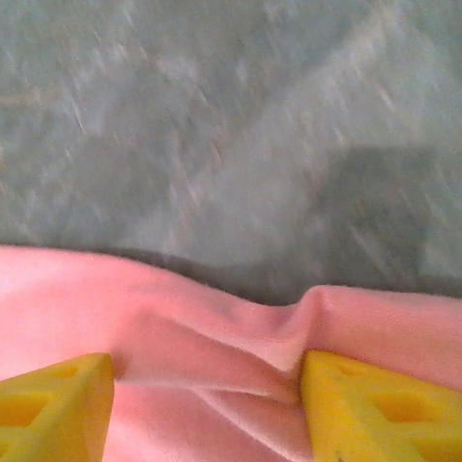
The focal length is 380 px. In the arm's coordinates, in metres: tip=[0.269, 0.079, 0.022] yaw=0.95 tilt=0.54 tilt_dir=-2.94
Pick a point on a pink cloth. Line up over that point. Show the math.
Pink cloth: pixel (207, 360)
Spot straight below the gripper: (207, 369)
Error right in the image ≈ 0.000 m
Error up in the image ≈ 0.002 m
Image right, in the arm's axes = (cos(yaw), sin(yaw)) = (cos(0.95), sin(0.95)) = (0.582, 0.813)
Image up, in the arm's axes = (-sin(yaw), cos(yaw)) = (-0.813, 0.582)
Move = error right × image right + error up × image up = 0.000 × (0.582, 0.813) + 0.002 × (-0.813, 0.582) = (-0.002, 0.001) m
Goal = tip + move = (0.269, 0.079) + (-0.002, 0.001) = (0.267, 0.080) m
Length of the move = √((-0.002)² + 0.001²) = 0.002 m
Lined up to begin with (within 0.02 m)? 0.002 < 0.02, so yes
